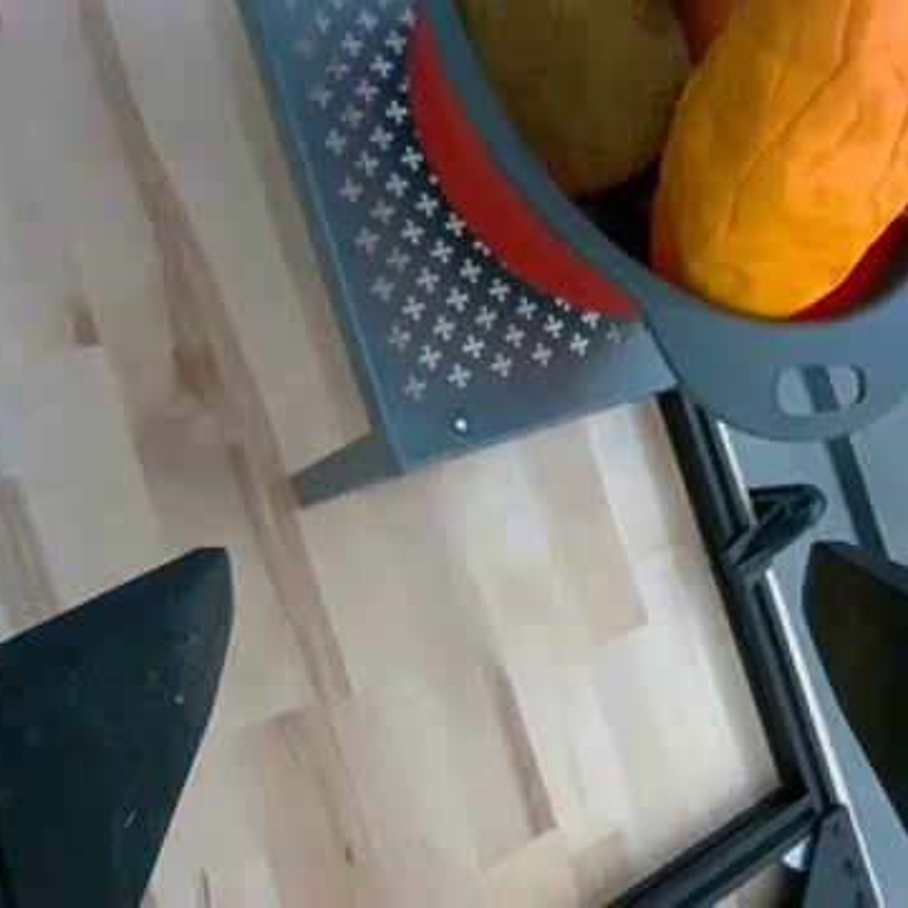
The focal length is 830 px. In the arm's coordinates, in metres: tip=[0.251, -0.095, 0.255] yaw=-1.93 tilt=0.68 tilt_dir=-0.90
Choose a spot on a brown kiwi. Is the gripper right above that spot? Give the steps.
Brown kiwi: at (586, 61)
Where the gripper would land: (249, 613)
Error right in the image ≈ 0.037 m
Error up in the image ≈ 0.123 m
Image right, in the arm's axes = (cos(yaw), sin(yaw)) = (cos(-1.93), sin(-1.93)) = (-0.352, -0.936)
Image up, in the arm's axes = (-sin(yaw), cos(yaw)) = (0.936, -0.352)
Move = error right × image right + error up × image up = 0.037 × (-0.352, -0.936) + 0.123 × (0.936, -0.352) = (0.102, -0.078) m
Goal = tip + move = (0.251, -0.095) + (0.102, -0.078) = (0.353, -0.173) m
Length of the move = √(0.102² + (-0.078)²) = 0.128 m
Lined up (within 0.02 m)? 0.128 ≥ 0.02, so no
